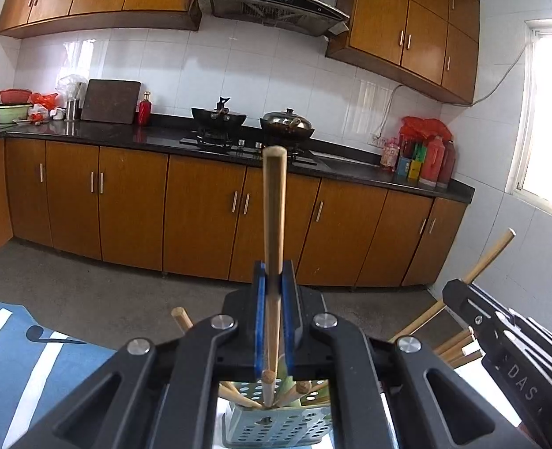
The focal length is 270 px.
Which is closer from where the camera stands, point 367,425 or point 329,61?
point 367,425

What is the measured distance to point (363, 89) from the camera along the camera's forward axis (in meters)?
1.740

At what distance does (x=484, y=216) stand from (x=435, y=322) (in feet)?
2.597

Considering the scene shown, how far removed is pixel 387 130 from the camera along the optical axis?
1888 millimetres

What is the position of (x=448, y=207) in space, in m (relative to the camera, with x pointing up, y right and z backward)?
(0.093, 1.172, -1.573)

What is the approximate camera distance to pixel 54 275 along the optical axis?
1.158 meters

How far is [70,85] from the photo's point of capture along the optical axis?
1.311 metres

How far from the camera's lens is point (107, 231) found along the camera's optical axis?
1.291m

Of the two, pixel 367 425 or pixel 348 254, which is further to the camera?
pixel 348 254

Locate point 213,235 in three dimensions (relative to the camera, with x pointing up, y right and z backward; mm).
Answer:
(-59, -327, -1397)

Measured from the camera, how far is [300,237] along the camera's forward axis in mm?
1481

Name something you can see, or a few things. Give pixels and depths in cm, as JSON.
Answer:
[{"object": "perforated holder", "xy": [274, 422], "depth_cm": 21.6}]

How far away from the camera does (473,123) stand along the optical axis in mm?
1531

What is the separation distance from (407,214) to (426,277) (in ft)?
2.055

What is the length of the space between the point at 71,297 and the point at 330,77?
2122 millimetres

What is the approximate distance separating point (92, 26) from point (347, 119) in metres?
2.014

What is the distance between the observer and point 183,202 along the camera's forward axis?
4.252ft

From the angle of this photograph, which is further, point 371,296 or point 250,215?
point 371,296
